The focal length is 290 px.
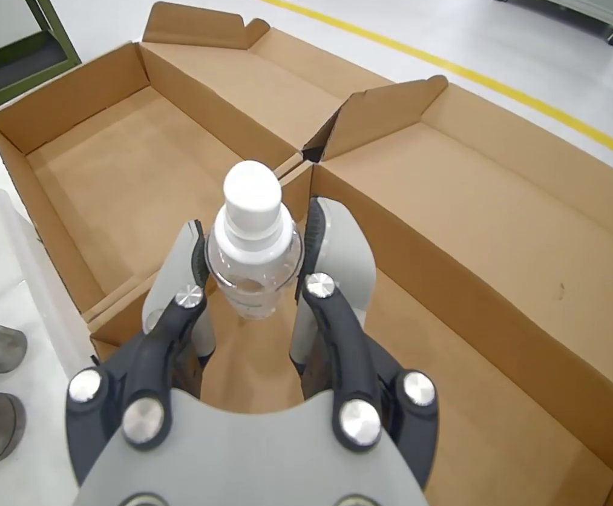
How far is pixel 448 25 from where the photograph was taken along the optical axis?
66.71 inches

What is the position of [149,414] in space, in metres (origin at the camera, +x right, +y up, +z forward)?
(-0.032, -0.033, 0.057)

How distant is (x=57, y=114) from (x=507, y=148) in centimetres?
55.6

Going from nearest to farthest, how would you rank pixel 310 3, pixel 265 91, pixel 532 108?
pixel 265 91
pixel 532 108
pixel 310 3

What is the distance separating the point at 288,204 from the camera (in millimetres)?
251

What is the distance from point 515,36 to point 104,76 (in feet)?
7.507

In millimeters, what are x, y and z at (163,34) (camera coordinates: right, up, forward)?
(-199, 306, 345)

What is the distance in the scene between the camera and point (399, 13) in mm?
1763

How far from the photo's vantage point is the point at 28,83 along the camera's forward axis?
2.076 feet

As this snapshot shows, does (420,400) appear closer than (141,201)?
Yes

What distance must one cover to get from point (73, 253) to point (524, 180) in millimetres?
470

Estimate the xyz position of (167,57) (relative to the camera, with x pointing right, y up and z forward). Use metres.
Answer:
(-0.171, 0.242, 0.312)

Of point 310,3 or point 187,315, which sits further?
point 310,3

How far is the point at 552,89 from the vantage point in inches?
55.99

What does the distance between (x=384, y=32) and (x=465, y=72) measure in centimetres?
54.8

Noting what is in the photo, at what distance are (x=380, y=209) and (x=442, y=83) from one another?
233mm

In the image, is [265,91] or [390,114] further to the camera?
[265,91]

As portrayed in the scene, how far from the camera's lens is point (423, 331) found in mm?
251

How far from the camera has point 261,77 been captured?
0.363 meters

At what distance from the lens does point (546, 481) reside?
21.1 cm

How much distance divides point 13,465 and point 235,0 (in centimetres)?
261.7

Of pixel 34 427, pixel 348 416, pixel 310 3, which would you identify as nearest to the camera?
pixel 348 416

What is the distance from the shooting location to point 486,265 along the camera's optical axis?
212mm
